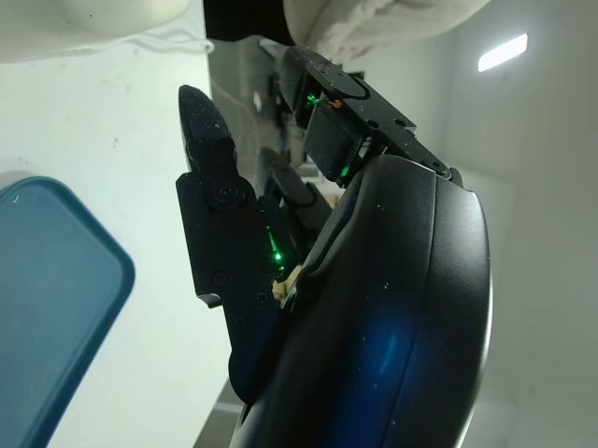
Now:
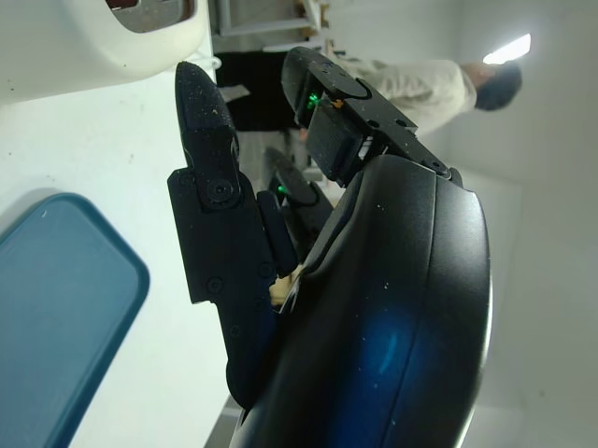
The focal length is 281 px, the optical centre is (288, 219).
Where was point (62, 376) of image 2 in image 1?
[37, 374]
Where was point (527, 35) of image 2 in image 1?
[524, 34]
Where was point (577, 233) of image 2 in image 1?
[570, 233]
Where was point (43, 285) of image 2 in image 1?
[15, 276]
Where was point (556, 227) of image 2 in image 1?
[549, 226]
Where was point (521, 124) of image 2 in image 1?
[517, 123]
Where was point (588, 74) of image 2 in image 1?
[585, 74]
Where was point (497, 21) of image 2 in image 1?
[496, 19]
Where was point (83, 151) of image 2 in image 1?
[61, 133]
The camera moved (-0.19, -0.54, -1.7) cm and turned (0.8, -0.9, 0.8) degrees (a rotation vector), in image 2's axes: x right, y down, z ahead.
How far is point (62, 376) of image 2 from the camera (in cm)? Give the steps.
In image 1: (37, 374)
Lens distortion: too large to triangulate
Depth: about 25.1 cm
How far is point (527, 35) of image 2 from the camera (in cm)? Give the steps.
In image 1: (524, 34)
Lens distortion: too large to triangulate
Depth: about 303.3 cm
